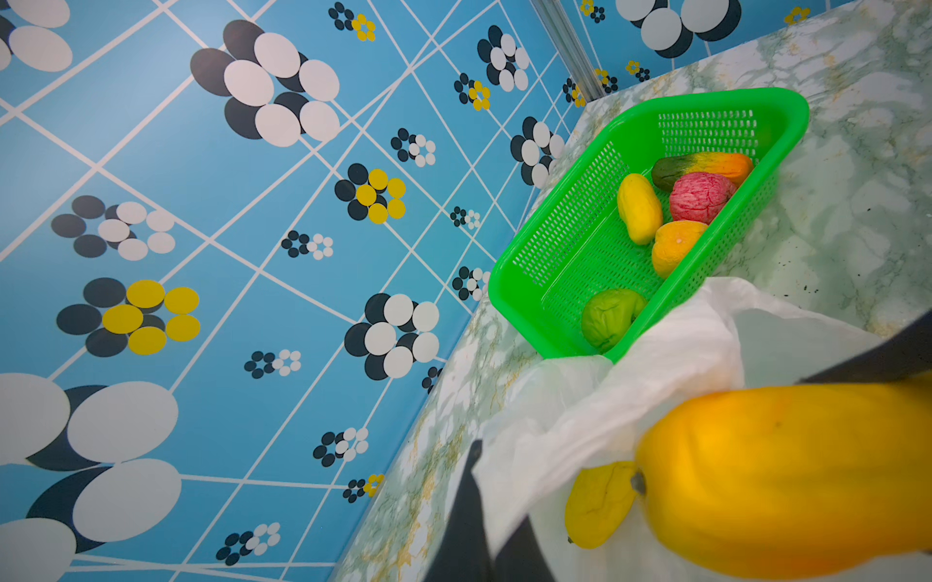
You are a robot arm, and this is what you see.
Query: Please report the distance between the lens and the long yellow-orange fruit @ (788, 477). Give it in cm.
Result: 8.8 centimetres
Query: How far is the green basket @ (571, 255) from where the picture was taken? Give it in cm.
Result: 54.9 centimetres
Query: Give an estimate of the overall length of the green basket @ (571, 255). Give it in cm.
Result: 36.9 centimetres
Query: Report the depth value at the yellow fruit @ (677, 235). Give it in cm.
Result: 36.9 centimetres
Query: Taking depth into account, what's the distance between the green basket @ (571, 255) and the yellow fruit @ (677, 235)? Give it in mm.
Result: 195 millimetres
